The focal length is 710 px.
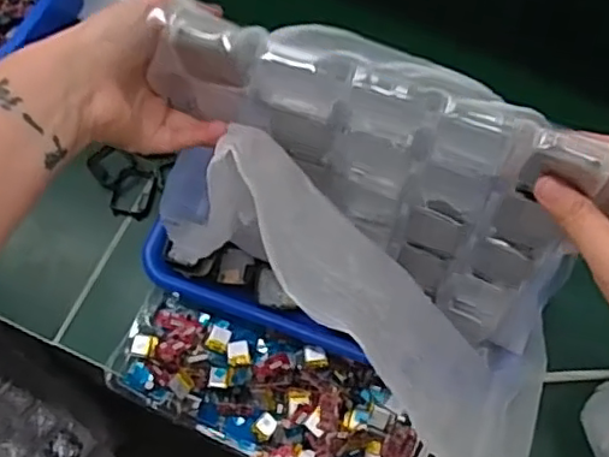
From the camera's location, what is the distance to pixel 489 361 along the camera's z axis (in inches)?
21.35

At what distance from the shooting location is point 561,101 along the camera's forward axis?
102.1 cm

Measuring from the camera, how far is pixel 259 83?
0.399 m

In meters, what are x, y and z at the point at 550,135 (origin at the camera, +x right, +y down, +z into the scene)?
(0.118, -0.044, 0.337)

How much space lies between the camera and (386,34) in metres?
1.092

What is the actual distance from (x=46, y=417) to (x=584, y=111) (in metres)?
0.912

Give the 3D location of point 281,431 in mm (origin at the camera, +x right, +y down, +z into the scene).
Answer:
(-18, 163, 559)

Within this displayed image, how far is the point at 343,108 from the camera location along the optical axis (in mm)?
389

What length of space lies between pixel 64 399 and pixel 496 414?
882 millimetres

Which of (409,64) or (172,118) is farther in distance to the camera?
(172,118)

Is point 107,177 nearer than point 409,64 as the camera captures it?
No

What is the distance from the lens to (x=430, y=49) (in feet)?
3.528

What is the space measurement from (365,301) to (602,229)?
0.144 meters

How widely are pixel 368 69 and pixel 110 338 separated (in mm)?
388

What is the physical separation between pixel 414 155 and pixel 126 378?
0.333 metres

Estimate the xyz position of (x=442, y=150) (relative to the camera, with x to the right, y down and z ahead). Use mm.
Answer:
(75, -42, 384)

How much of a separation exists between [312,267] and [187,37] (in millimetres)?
141

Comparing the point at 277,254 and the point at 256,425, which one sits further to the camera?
the point at 256,425

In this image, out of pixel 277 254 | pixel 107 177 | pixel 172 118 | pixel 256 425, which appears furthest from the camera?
pixel 107 177

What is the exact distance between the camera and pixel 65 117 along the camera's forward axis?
0.355 m

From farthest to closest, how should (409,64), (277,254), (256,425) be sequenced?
1. (256,425)
2. (277,254)
3. (409,64)

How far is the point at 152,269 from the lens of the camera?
596mm

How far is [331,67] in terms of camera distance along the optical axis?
0.364 metres
